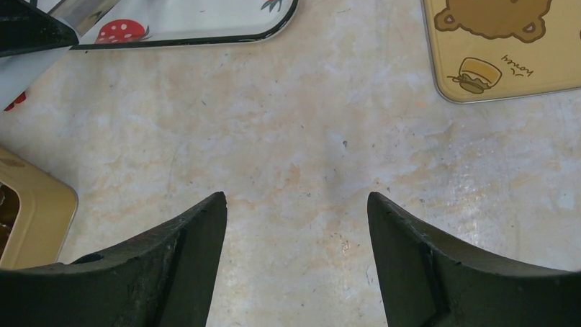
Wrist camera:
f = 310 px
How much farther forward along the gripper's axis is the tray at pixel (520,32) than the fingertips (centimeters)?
15.4 centimeters ahead.
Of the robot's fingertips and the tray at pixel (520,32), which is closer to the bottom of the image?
The robot's fingertips are nearer the bottom of the image than the tray at pixel (520,32).
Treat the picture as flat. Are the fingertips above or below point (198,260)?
The fingertips appear above point (198,260) in the picture.
